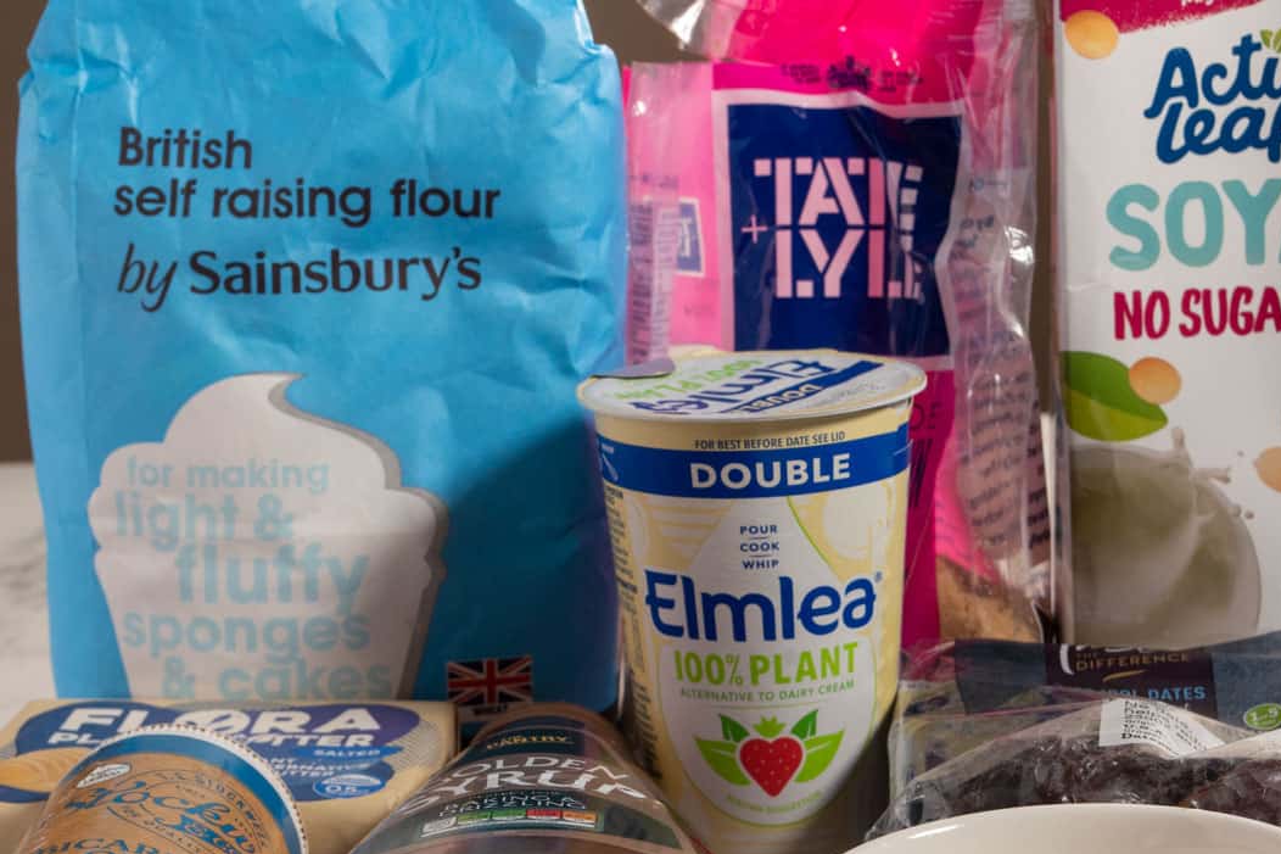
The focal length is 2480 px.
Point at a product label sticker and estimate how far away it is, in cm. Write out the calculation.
Location: (538, 796)
Opposite edges: (372, 833), (664, 804)
Size in the image = sqrt((664 - 372)**2 + (833 - 804)**2) = 293 px
Real size ~ 6.0 cm
Distance = focal length * real size / size in the image = 2480 * 6.0 / 293 = 50.8 cm
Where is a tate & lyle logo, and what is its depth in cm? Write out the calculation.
Location: (850, 229)
Opposite edges: (753, 176), (912, 244)
Size in the image = sqrt((912 - 753)**2 + (244 - 176)**2) = 173 px
Real size ~ 4.2 cm
Distance = focal length * real size / size in the image = 2480 * 4.2 / 173 = 60.2 cm
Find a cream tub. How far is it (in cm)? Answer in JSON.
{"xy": [760, 592], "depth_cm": 53.6}
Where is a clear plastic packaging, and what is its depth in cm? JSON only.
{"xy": [1086, 674], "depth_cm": 56.3}
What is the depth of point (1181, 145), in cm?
58.9
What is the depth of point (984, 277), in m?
0.62
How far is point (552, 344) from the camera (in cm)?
59.1
